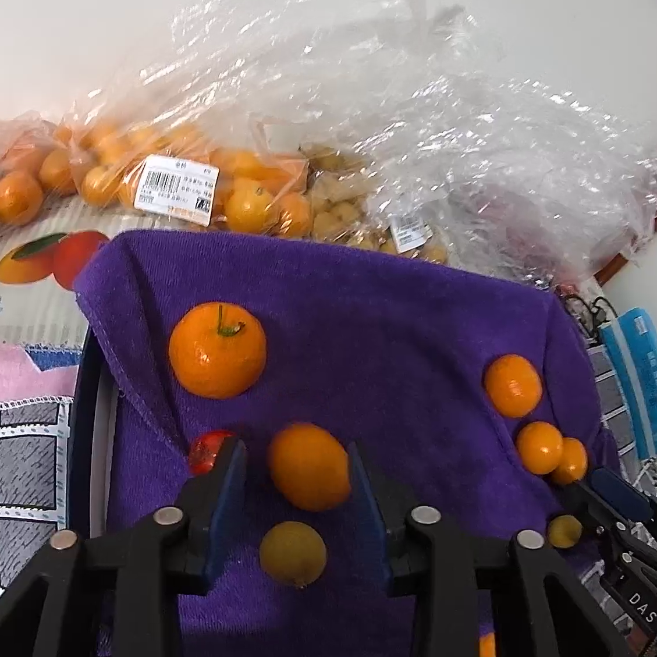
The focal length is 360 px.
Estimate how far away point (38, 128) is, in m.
0.178
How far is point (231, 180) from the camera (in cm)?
19.5
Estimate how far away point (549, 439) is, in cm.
17.4
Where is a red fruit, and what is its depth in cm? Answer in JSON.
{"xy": [203, 450], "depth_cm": 13.4}
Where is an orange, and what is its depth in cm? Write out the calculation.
Position in the image: (219, 343)
Opposite edges: (168, 350), (265, 350)
Size in pixels = 265 - 168 = 97 px
Actual size ≈ 4.1 cm
Depth = focal length × actual size / size in pixels = 360 × 4.1 / 97 = 15.2 cm
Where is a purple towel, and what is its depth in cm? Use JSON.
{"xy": [381, 348], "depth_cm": 20.4}
